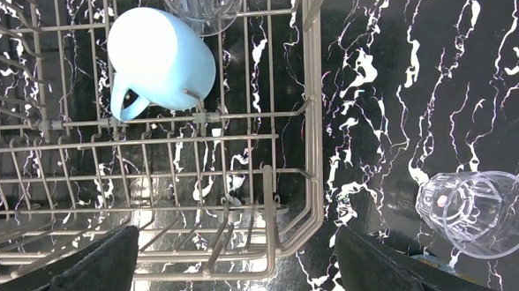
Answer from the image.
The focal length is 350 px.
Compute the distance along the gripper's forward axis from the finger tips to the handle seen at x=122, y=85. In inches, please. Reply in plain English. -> The forward distance from the fingertips along the gripper's axis to the handle seen at x=122, y=85 is 7.1 inches.
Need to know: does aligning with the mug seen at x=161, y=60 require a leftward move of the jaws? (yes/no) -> Yes
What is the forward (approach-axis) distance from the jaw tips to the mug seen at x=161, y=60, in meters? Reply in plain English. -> The approach-axis offset between the TCP and the mug seen at x=161, y=60 is 0.175 meters.
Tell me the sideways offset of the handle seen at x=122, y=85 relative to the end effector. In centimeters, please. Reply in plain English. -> The left/right gap between the gripper fingers and the handle seen at x=122, y=85 measures 10.0 centimeters to the left.
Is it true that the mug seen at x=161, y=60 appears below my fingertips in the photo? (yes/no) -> No.
